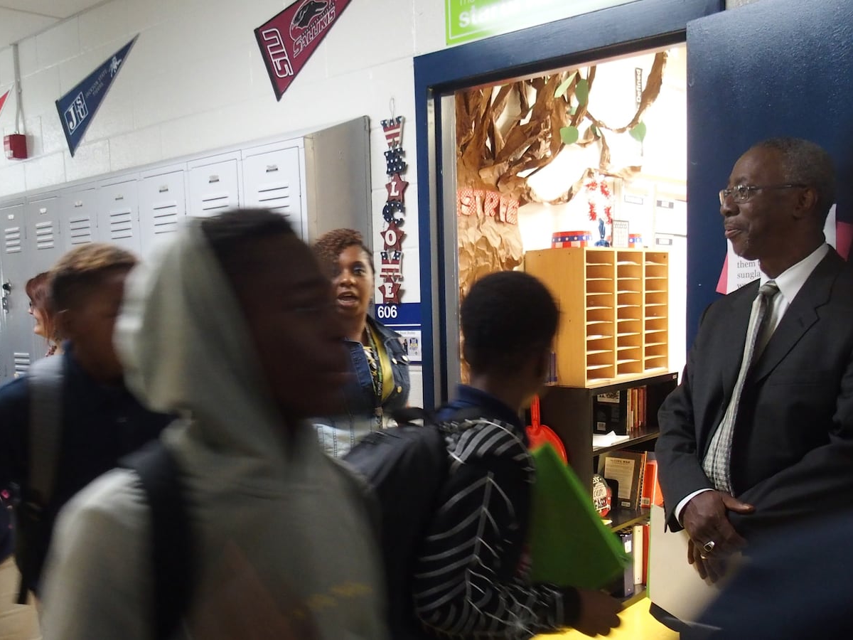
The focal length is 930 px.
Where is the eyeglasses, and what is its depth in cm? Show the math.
Position in the image: (749, 191)
Edge pixels: (719, 196), (808, 185)
Size in pixels = √((808 − 719)² + (196 − 185)²) = 90 px
Real size ≈ 17.3 cm
Distance from the camera = focal length × real size / size in pixels = 930 × 17.3 / 90 = 178.8 cm
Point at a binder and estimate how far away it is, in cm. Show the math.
Position in the image: (569, 531)
Edge pixels: (537, 451), (593, 588)
Size in pixels = √((593 − 537)² + (588 − 451)²) = 148 px
Real size ≈ 22.3 cm
Distance from the camera = focal length × real size / size in pixels = 930 × 22.3 / 148 = 140.1 cm
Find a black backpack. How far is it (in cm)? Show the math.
Position in the image: (406, 498)
Edge pixels: (394, 639), (412, 409)
Size in pixels = √((412 − 394)² + (639 − 409)²) = 231 px
Real size ≈ 33.5 cm
Distance from the camera = focal length × real size / size in pixels = 930 × 33.5 / 231 = 134.9 cm
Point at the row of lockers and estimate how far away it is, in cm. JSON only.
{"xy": [124, 221], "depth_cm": 337.8}
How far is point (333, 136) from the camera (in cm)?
274.2
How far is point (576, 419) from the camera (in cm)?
316.8
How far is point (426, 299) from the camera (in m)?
2.624
